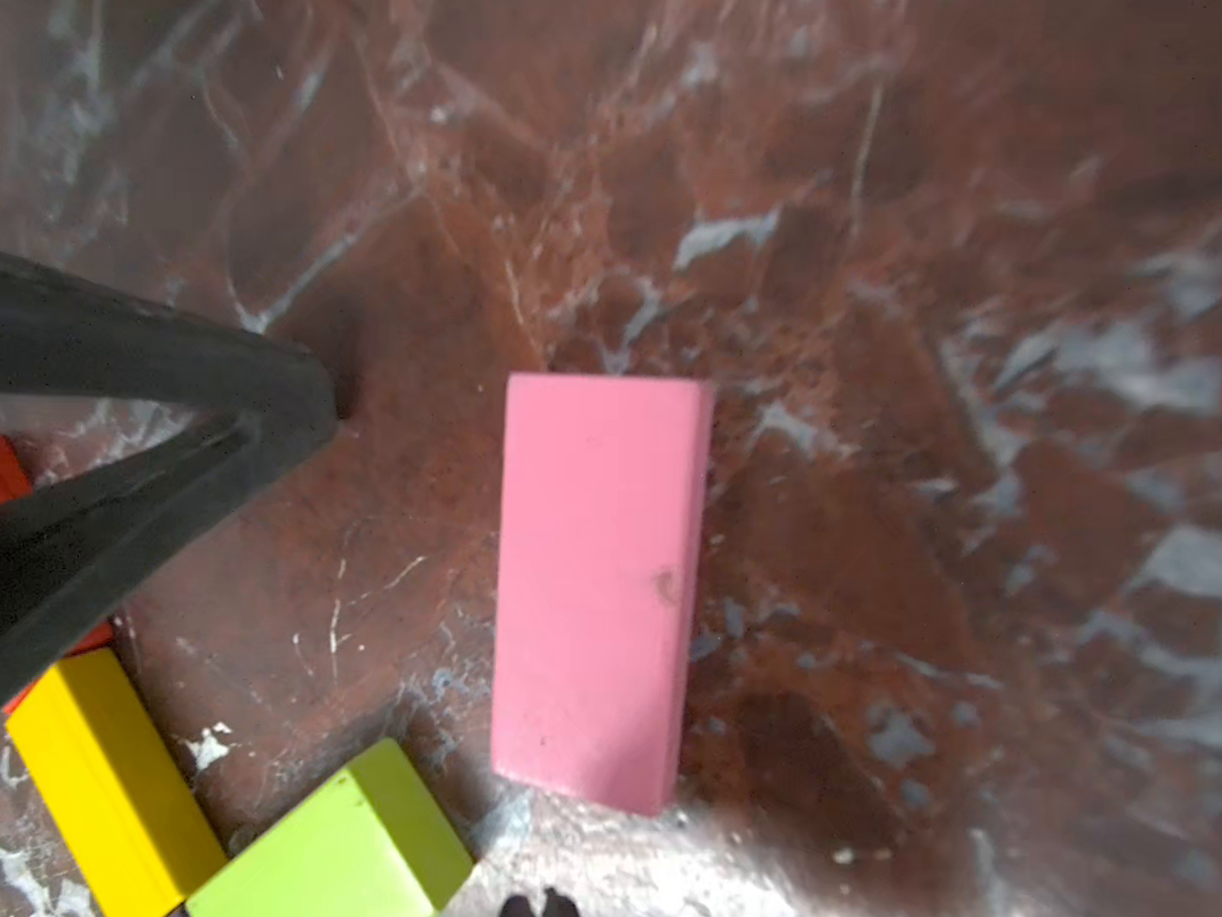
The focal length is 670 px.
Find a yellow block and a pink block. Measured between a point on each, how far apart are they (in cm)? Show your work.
Yellow block: pixel (123, 807), depth ~ 15.0 cm
Pink block: pixel (604, 442), depth ~ 9.6 cm
Offset in the image plane ~ 12.4 cm
Depth offset = 15.0 - 9.6 = 5.4 cm
Distance = sqrt(offset in the image plane**2 + depth offset**2) = sqrt(12.4**2 + 5.4**2) = 13.5 cm
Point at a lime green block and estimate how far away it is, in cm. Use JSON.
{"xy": [361, 866], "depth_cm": 12.5}
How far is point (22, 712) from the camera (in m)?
0.16
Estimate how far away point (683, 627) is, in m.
0.10
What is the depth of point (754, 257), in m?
0.10
